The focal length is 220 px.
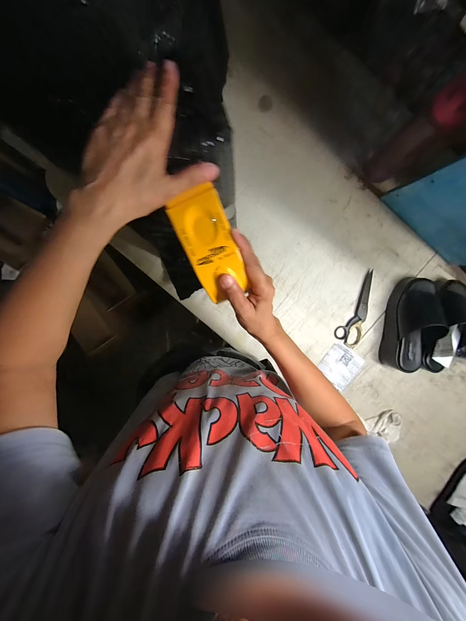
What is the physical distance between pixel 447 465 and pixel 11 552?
93.9 cm

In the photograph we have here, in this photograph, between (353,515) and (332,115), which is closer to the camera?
(353,515)

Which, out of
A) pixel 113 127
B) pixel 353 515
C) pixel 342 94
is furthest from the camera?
pixel 342 94

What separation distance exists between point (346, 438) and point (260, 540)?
0.199 m

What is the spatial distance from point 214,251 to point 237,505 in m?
0.228

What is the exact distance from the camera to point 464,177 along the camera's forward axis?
12.82 inches

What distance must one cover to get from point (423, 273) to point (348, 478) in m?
0.595

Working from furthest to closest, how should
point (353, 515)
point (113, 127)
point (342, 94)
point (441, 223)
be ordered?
point (342, 94), point (441, 223), point (113, 127), point (353, 515)

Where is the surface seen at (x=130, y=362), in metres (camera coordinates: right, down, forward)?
(-0.537, 0.273, 1.153)

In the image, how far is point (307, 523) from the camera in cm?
16.4

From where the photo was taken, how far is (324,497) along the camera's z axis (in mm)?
183

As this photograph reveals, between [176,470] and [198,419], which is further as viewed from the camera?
[198,419]

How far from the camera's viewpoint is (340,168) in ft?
1.870

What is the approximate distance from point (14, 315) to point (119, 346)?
984mm

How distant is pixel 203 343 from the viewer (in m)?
0.670

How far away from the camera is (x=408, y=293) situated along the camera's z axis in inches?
20.81

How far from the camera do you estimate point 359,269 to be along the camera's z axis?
0.577 metres

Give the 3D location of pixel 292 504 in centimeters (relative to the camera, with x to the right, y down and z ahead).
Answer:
(4.6, 15.2, 17.2)

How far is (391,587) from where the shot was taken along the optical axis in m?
0.150

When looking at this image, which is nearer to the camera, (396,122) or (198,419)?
(198,419)

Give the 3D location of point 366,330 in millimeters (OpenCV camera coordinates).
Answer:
(350, 51, 575)

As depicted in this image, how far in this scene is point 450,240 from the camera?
1.604ft

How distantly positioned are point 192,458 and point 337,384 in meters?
0.507
